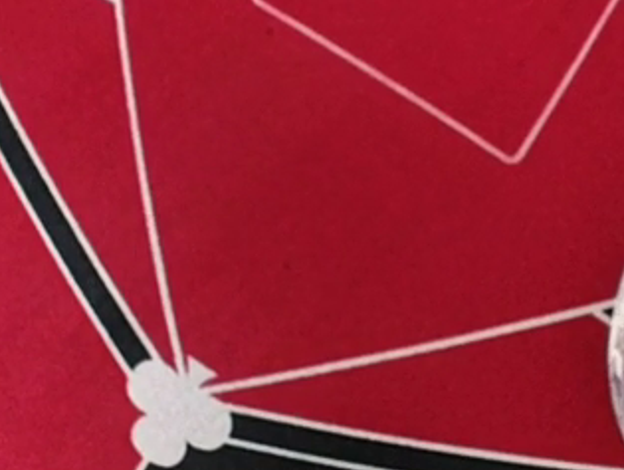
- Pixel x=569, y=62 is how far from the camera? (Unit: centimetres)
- 9.2 centimetres
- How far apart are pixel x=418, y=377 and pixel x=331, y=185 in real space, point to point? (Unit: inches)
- 1.2 inches
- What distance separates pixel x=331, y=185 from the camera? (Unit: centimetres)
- 9.5 centimetres
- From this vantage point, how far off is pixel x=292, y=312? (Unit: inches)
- 3.7 inches
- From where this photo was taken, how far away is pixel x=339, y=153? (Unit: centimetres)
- 9.4 centimetres
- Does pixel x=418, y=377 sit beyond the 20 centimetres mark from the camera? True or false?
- False
